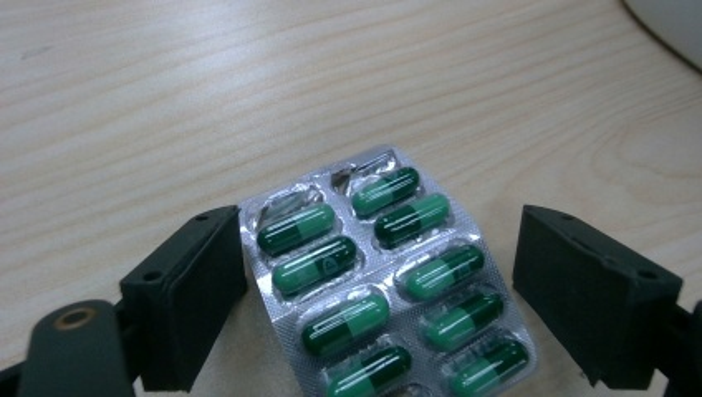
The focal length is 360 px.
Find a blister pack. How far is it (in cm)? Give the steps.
Position in the image: (396, 318)
Endpoints: (278, 336), (486, 247)
Size in pixels = √((486 − 278)² + (336 − 247)²) = 226 px
Real size ≈ 5.1 cm
Depth = focal length × real size / size in pixels = 360 × 5.1 / 226 = 8.1 cm
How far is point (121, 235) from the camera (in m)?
0.11
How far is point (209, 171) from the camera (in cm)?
12.1
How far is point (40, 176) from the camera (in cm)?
11.8
